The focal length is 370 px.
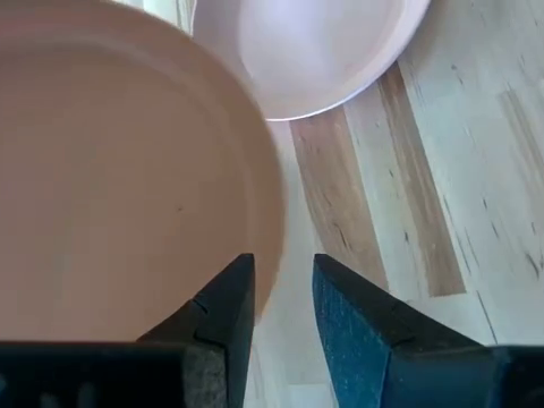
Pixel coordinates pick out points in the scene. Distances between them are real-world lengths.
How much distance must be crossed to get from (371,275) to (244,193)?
12.8cm

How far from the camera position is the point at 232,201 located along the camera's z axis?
0.170m

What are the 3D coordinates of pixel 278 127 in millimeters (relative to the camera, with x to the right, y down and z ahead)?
(5, -62, 301)

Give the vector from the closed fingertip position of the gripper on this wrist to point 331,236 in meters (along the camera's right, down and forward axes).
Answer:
(0.038, 0.004, 0.160)

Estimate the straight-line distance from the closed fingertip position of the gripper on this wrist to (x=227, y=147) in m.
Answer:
0.083

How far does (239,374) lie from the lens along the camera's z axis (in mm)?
73

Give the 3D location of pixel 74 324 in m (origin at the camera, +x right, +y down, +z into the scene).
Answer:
(-0.088, 0.054, 0.158)

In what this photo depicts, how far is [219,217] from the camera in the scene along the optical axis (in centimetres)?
16.9

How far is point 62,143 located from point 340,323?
0.148 meters

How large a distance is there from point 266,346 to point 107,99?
20.9cm

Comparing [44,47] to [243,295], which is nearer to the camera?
[243,295]

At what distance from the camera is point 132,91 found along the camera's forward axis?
16.9 cm

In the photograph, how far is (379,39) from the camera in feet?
0.885

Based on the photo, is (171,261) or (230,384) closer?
(230,384)

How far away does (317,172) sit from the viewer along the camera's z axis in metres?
0.280

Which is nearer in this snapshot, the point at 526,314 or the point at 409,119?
the point at 526,314

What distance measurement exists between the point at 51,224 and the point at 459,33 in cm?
26.8

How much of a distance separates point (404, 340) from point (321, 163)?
22.5 centimetres

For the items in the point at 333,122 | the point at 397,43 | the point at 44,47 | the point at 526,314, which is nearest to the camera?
the point at 44,47

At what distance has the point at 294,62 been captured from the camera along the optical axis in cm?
30.0

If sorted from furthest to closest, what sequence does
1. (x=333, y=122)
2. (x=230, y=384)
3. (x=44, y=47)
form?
(x=333, y=122), (x=44, y=47), (x=230, y=384)

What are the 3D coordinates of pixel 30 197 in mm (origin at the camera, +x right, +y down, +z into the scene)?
(-109, -3, 160)

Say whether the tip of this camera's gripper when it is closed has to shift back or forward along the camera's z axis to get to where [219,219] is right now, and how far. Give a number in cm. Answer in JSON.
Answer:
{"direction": "forward", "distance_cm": 5.9}

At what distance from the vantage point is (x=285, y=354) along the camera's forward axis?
27.5 cm

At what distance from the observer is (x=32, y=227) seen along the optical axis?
0.523 feet

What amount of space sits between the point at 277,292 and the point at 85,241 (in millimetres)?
158

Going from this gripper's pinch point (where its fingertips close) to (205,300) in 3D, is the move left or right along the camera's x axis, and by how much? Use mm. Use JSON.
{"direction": "left", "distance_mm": 18}
